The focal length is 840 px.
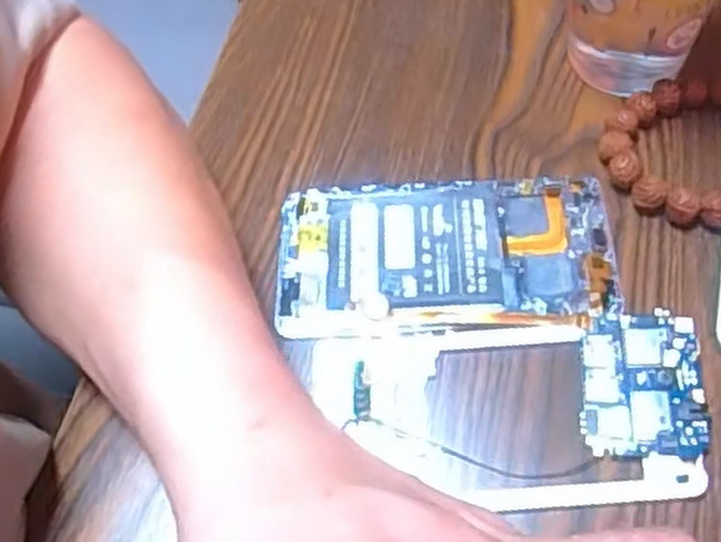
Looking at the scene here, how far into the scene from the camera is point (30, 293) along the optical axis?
1.057 ft

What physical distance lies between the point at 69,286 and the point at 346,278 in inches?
4.30

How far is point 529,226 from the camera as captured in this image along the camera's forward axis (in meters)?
0.360

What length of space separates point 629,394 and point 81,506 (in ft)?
0.682

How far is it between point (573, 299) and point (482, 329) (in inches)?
1.56

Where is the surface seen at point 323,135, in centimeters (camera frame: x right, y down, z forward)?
(-1.8, -6.6, 40.3)

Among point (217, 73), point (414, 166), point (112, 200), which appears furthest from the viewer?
point (217, 73)

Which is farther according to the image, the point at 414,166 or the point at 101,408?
the point at 414,166

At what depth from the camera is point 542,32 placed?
1.379ft

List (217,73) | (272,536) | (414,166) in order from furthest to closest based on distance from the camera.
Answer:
(217,73)
(414,166)
(272,536)

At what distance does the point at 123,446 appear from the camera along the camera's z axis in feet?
1.116

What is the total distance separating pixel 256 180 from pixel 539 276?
0.140 metres

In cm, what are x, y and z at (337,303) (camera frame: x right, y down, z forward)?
(-0.9, 1.3, 35.0)

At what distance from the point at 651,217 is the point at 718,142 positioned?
0.058 m

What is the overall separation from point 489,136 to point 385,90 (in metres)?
0.060

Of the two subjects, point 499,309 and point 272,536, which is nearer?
point 272,536

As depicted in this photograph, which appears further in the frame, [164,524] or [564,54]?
[564,54]

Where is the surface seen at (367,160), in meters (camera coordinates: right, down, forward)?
(0.004, -0.052, 0.391)

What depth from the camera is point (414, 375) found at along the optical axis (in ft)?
1.108

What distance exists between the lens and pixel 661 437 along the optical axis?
1.013ft

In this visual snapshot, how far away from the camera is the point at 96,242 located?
0.293 m

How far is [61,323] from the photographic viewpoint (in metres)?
0.311

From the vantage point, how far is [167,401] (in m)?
0.248
